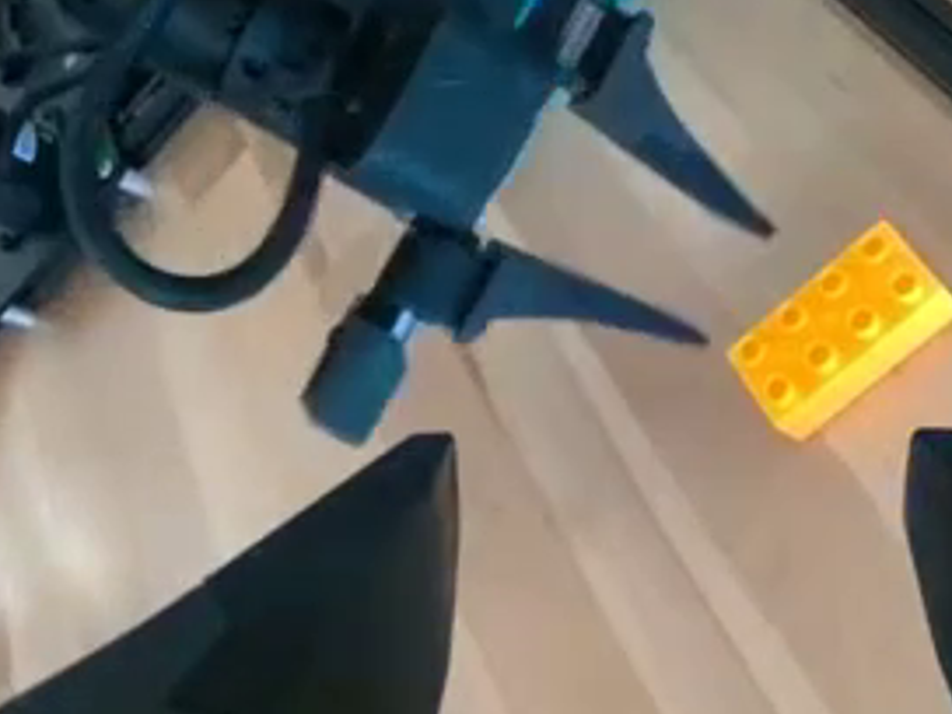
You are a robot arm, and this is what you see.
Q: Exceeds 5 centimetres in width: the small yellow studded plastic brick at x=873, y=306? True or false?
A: false
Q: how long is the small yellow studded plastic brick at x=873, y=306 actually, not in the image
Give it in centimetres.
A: 6.4 centimetres
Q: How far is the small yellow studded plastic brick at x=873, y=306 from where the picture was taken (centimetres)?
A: 34.0 centimetres
